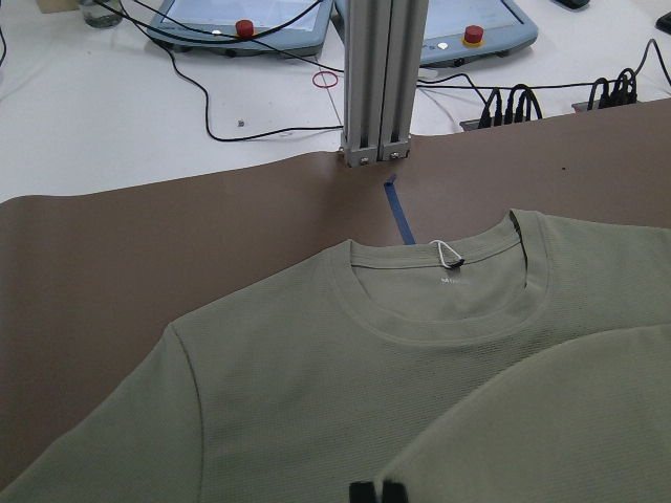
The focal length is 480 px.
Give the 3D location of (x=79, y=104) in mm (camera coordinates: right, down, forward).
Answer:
(-393, -223, 739)

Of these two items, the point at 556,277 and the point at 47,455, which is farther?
the point at 556,277

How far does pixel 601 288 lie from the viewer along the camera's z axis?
0.42m

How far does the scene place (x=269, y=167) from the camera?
1.659ft

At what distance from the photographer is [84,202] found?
47.8 cm

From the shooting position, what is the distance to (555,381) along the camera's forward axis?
256 mm

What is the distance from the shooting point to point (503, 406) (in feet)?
0.76

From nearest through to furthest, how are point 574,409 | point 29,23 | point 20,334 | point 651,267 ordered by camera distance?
point 574,409, point 20,334, point 651,267, point 29,23

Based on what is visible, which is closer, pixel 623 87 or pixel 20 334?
pixel 20 334

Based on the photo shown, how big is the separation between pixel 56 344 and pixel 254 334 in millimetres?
159

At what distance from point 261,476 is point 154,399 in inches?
3.94

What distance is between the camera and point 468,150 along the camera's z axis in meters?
0.52

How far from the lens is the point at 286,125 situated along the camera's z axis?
712 millimetres

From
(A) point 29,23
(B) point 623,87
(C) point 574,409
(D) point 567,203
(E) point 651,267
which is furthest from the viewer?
(A) point 29,23

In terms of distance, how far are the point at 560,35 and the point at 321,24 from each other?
0.42 meters

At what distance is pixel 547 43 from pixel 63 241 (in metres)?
0.80

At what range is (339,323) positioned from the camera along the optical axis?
399 mm

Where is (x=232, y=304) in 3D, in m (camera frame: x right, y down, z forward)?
(-0.088, 0.046, 0.409)

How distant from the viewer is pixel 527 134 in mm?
536

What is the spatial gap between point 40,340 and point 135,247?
0.353ft

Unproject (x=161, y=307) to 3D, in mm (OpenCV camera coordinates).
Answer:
(-147, 49, 409)

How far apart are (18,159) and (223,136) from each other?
28.2 cm
